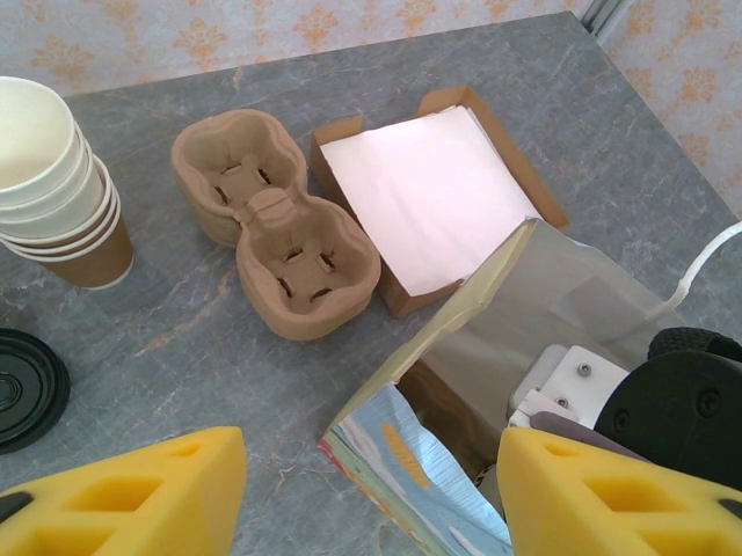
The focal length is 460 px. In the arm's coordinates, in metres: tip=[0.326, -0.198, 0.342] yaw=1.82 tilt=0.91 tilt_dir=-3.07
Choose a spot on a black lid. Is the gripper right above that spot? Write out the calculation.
Black lid: pixel (35, 379)
Going straight down, the gripper lands at: (292, 482)
Offset right in the image ≈ -0.203 m
Offset up in the image ≈ 0.072 m
Image right, in the arm's axes = (cos(yaw), sin(yaw)) = (cos(1.82), sin(1.82)) = (-0.247, 0.969)
Image up, in the arm's axes = (-sin(yaw), cos(yaw)) = (-0.969, -0.247)
Move = offset right · image right + offset up · image up = -0.203 · (-0.247, 0.969) + 0.072 · (-0.969, -0.247) = (-0.020, -0.214) m
New position = tip + move = (0.326, -0.198) + (-0.020, -0.214) = (0.306, -0.412) m
Distance to move = √((-0.020)² + (-0.214)²) = 0.215 m
Lined up (within 0.02 m)? 0.215 ≥ 0.02, so no
